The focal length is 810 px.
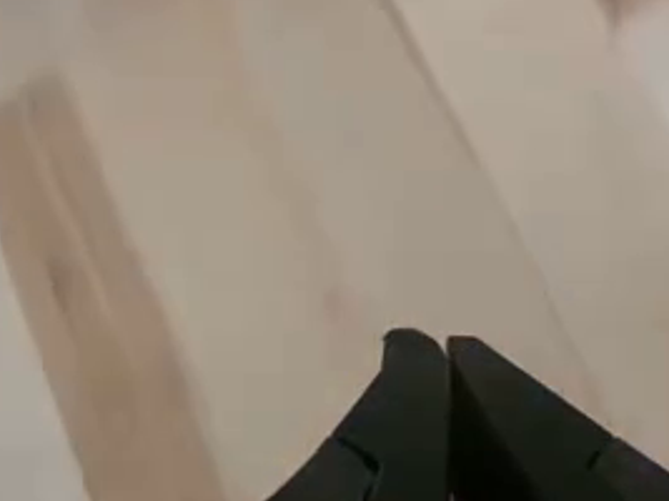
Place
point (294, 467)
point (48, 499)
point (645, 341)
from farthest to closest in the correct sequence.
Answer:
point (48, 499)
point (294, 467)
point (645, 341)

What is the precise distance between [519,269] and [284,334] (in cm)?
6.2

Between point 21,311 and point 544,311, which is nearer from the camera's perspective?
point 544,311

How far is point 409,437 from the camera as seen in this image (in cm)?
7.5

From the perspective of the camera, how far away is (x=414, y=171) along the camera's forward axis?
0.20 metres

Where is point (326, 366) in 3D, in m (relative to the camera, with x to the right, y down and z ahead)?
(-0.002, 0.029, 0.206)

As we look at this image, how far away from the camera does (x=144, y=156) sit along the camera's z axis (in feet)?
0.75

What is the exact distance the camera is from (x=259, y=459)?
0.21 meters

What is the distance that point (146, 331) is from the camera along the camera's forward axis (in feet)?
0.73

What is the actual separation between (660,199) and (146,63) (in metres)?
0.14

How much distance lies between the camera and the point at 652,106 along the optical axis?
7.35 inches

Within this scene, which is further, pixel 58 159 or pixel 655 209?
pixel 58 159

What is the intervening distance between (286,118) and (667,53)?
0.10m

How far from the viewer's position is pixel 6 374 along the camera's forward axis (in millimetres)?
236

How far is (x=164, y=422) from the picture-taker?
0.22m

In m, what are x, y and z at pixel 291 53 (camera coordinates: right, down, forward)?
(-0.011, -0.053, 0.217)

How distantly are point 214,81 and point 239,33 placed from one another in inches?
0.58

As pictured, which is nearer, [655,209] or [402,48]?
[655,209]

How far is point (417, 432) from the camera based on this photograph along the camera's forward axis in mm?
77

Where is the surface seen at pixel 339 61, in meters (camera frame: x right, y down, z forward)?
(0.001, -0.050, 0.213)

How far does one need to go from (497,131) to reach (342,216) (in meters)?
0.04

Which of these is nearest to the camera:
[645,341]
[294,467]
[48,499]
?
[645,341]

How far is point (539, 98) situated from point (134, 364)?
0.13m
